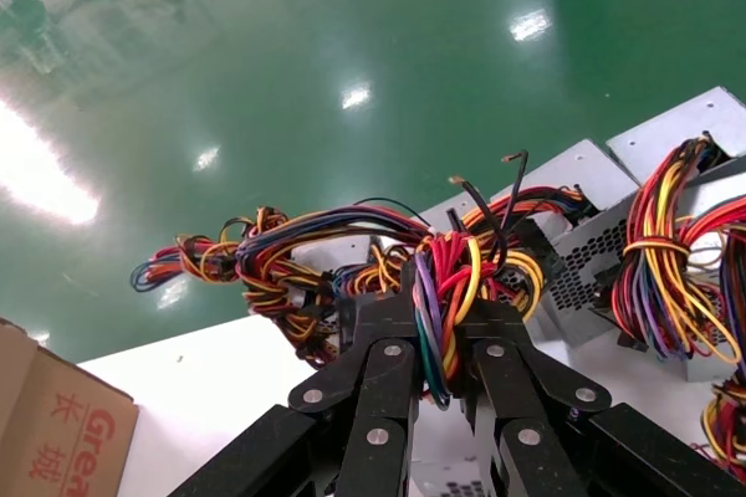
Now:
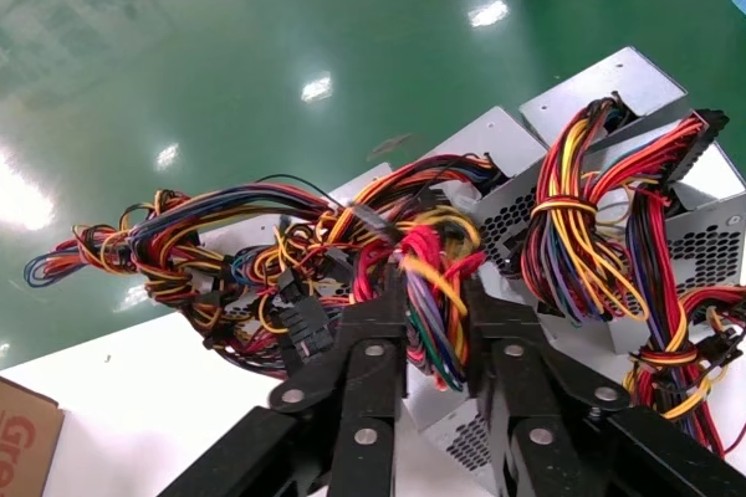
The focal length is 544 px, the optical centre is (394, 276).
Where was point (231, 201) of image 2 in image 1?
[336, 222]
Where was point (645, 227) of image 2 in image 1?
[742, 272]
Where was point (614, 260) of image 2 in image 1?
[705, 300]
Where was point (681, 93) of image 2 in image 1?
out of view
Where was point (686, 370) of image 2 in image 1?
out of view
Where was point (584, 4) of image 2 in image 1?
[636, 22]
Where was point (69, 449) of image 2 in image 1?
[143, 443]
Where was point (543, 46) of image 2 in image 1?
[590, 63]
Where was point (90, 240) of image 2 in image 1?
[190, 250]
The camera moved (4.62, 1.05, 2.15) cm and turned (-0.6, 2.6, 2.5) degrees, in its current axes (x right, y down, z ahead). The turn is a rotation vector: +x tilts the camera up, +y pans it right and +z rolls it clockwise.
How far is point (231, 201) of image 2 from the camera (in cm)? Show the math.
Same point in image 1: (336, 222)
Lens distortion: small
Without the rotation = (336, 222) rotated by (0.6, -2.6, -2.5) degrees = (308, 219)
Disparity in x = 308 - 231 = 77 px
Pixels from centre = 308 - 394 = -86 px
Depth = (focal length * move right - pixels from centre * move ahead) / disparity = (544 * 4.62 - (-86) * 2.15) / 77 = (2513.28 - (-184.9)) / 77 = 2698.18 / 77 = 35.0 cm
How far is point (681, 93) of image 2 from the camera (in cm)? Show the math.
Same point in image 1: out of view, so can't triangulate
Depth ≈ 33.7 cm
